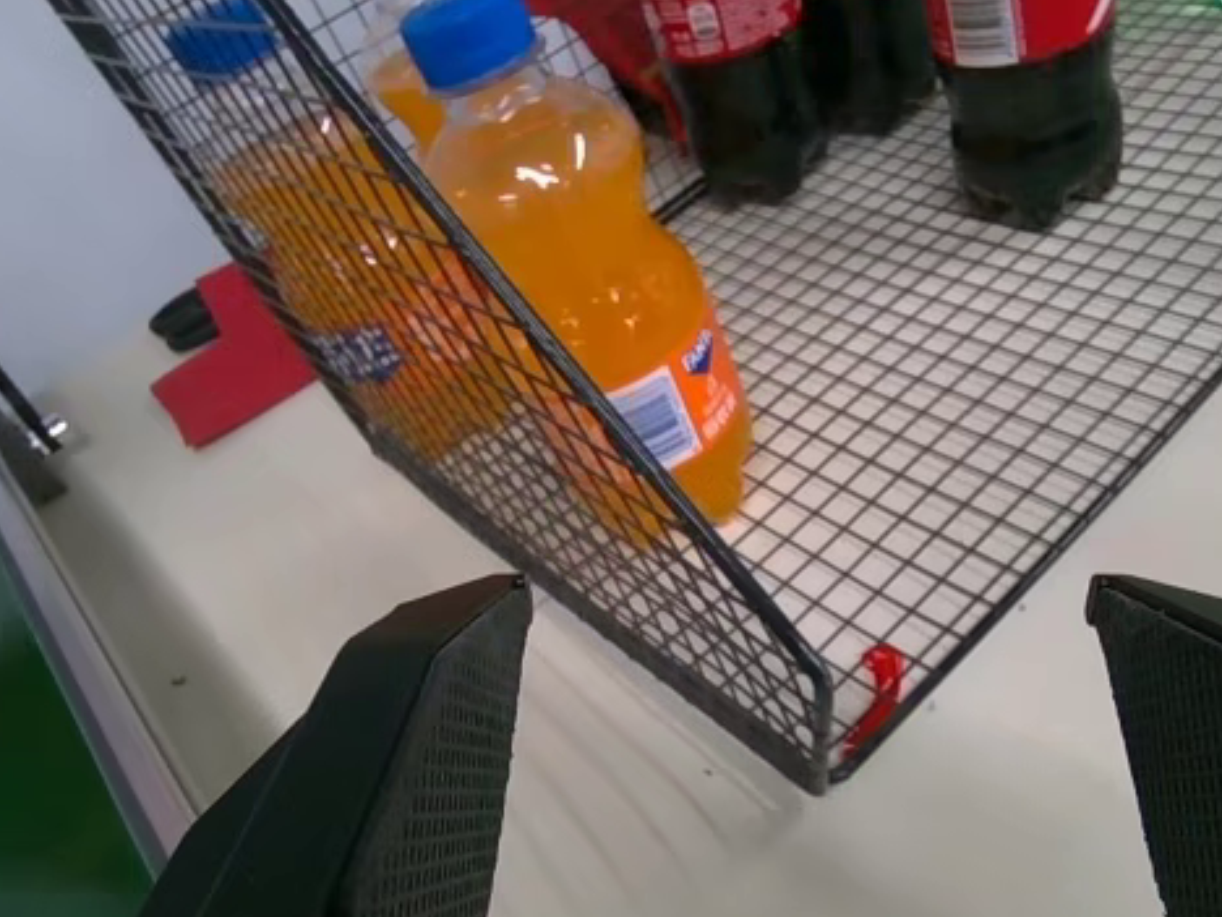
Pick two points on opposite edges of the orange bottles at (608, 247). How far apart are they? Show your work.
Physical span ≈ 14.3 cm
Endpoints: (418, 9), (750, 425)
Span in the image = √((750 − 418)² + (425 − 9)²) = 532 px
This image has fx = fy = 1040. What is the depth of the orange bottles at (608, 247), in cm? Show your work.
Depth = focal length × physical span / span in the image = 1040 × 14.3 / 532 = 28.0 cm
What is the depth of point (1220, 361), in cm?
30.6
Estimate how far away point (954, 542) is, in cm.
28.8
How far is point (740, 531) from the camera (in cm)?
31.9
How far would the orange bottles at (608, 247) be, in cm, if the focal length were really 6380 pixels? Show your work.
Depth = focal length × physical span / span in the image = 6380 × 14.3 / 532 = 171.5 cm
